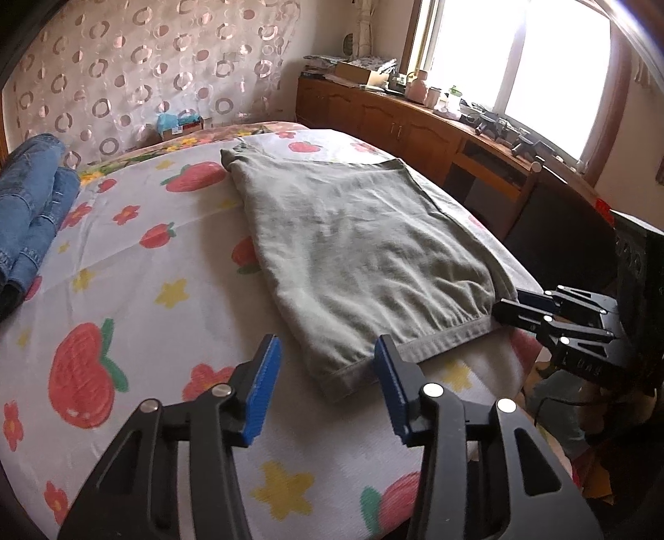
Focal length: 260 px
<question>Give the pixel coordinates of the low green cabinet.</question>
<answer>no low green cabinet in this image</answer>
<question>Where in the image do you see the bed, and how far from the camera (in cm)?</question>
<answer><136, 266>, 16.1cm</answer>
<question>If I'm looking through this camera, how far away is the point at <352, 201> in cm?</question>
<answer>24.0cm</answer>
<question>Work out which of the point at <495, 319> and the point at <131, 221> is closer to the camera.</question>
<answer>the point at <495, 319></answer>
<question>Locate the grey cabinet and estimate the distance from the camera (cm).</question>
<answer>no grey cabinet visible</answer>
